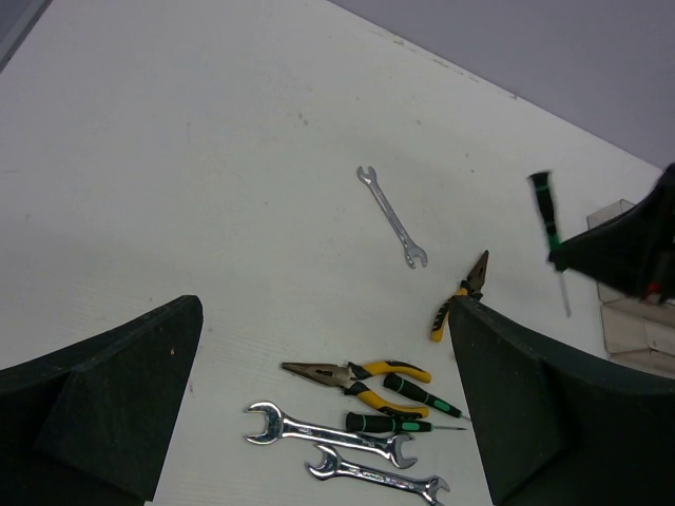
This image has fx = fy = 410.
Only counting the approach direction, the pliers at pixel x=329, y=374 is forward of the fingertip plane by 8.9 centimetres.
Looking down the gripper's axis, the fingertips are behind the silver wrench at pixel x=331, y=468 by 1.0 centimetres.
